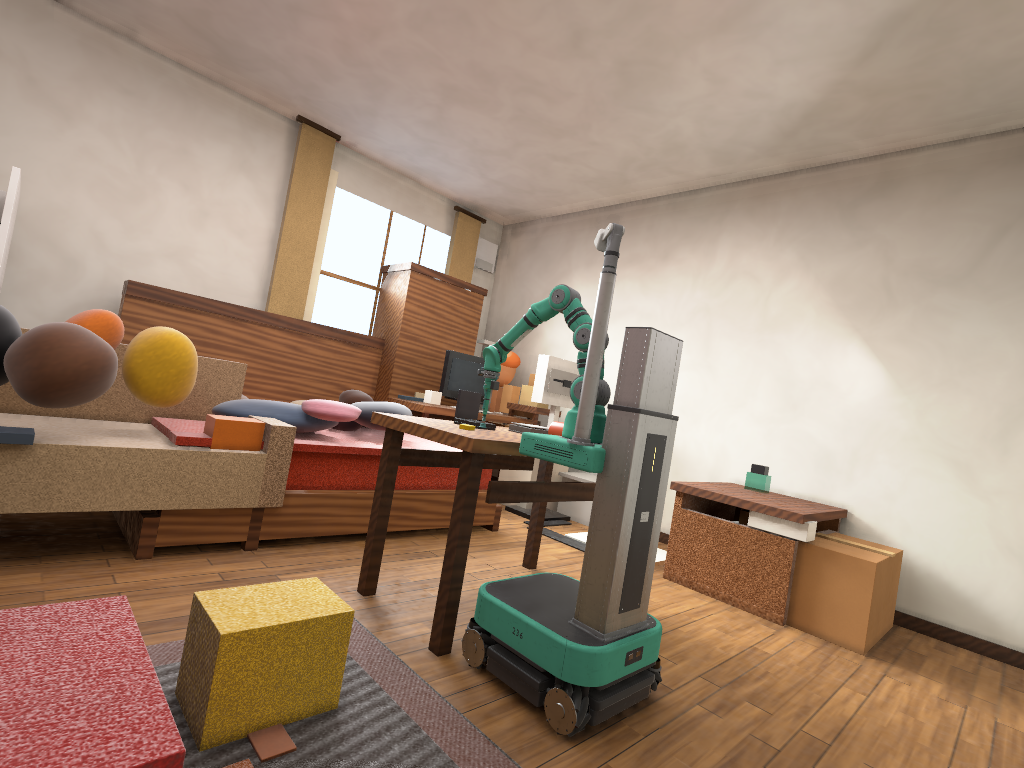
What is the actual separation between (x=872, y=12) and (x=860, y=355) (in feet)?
6.355

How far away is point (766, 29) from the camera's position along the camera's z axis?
2583 millimetres

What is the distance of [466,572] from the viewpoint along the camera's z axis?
2.691 m

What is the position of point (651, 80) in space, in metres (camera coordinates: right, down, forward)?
(0.848, -1.845, 3.112)

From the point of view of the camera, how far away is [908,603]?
9.931ft

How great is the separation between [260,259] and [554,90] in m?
2.732

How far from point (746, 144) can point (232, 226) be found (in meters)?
3.983

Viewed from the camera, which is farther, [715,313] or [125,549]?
[715,313]

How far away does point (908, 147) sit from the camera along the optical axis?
131.39 inches

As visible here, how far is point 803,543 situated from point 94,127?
518.9cm

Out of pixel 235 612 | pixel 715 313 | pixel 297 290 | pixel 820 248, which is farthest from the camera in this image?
pixel 297 290

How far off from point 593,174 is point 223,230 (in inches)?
122.18

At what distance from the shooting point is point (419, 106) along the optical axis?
12.607 ft

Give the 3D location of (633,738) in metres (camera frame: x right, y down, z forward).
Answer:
(0.361, 1.054, 1.522)

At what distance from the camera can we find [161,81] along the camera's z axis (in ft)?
12.294

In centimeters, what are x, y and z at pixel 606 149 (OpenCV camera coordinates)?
(73.9, -183.4, 400.3)

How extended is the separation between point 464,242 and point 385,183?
1012 mm

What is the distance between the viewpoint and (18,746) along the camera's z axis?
1.778ft

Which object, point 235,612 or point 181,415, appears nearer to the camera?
point 235,612

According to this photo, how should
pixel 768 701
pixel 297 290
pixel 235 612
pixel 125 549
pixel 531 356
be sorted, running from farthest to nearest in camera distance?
pixel 531 356 → pixel 297 290 → pixel 125 549 → pixel 768 701 → pixel 235 612

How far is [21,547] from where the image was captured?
2097mm

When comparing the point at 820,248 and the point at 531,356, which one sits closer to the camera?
the point at 820,248

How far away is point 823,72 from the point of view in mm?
2808
